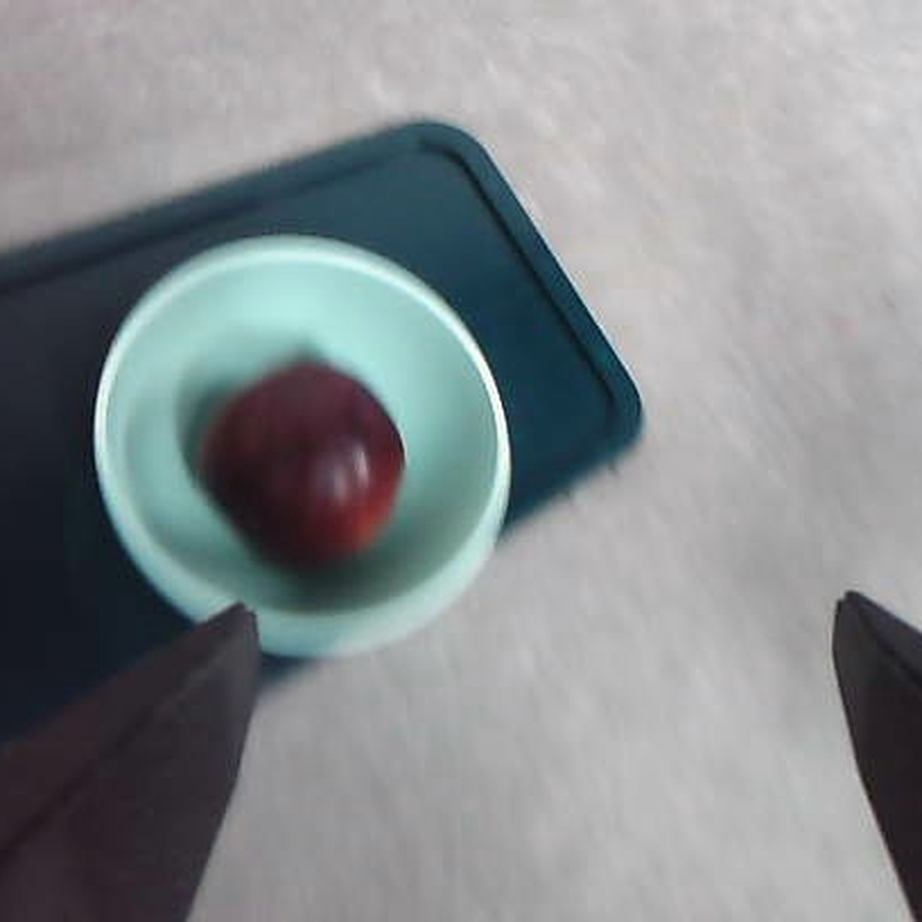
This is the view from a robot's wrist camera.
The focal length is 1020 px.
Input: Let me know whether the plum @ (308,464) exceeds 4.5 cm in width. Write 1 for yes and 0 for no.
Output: 1
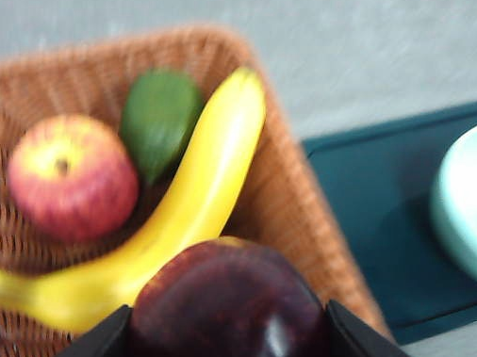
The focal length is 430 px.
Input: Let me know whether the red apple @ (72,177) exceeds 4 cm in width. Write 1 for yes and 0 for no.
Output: 1
